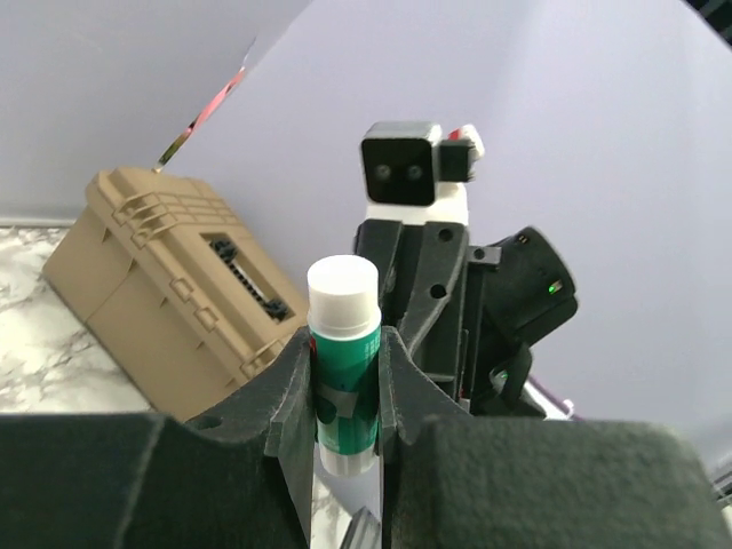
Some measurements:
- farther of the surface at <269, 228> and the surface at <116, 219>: The surface at <269, 228>
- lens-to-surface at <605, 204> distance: 70.3 cm
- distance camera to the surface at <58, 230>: 74.1 cm
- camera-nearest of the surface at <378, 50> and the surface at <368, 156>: The surface at <368, 156>
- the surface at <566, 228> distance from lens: 72.0 cm
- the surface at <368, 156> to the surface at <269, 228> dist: 61.3 cm
